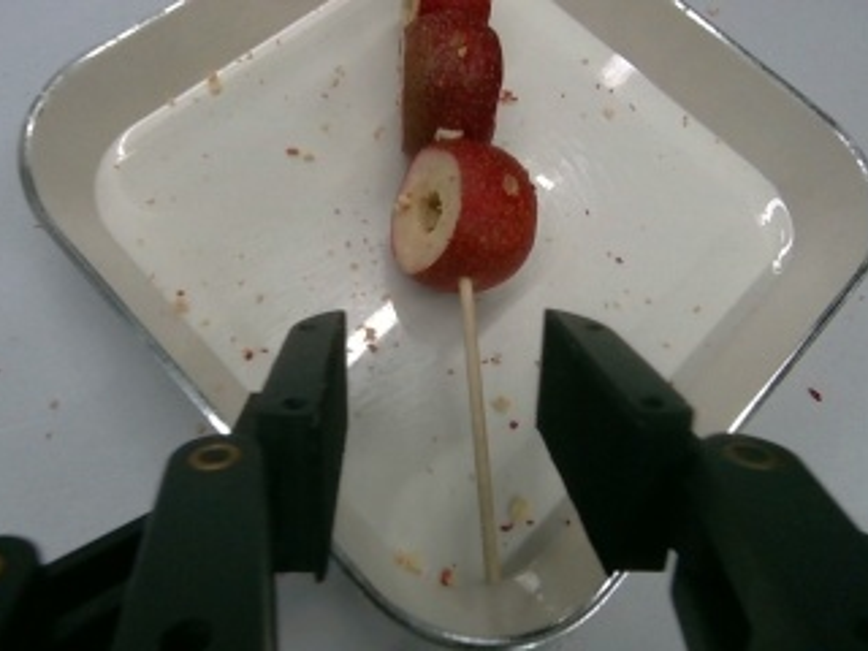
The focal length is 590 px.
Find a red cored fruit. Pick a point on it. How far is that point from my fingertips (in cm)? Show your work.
Where the fingertips would meet: at (436, 359), depth ≈ 11.2 cm
Red cored fruit: at (465, 221), depth ≈ 9.6 cm
Forward = object depth - fingertip depth = 9.6 - 11.2 = -1.6 cm
Right of the fingertips ≈ 0.3 cm
Down from the fingertips ≈ -2.4 cm
Total distance = sqrt(forward^2 + right^2 + down^2) = sqrt((-1.6)^2 + 0.3^2 + (-2.4)^2) = 2.9 cm
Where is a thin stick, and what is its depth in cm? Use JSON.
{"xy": [465, 280], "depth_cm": 10.1}
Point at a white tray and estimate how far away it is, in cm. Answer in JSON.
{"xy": [215, 164], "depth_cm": 13.9}
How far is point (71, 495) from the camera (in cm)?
11.6
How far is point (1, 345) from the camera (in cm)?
12.4
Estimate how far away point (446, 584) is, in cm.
11.3
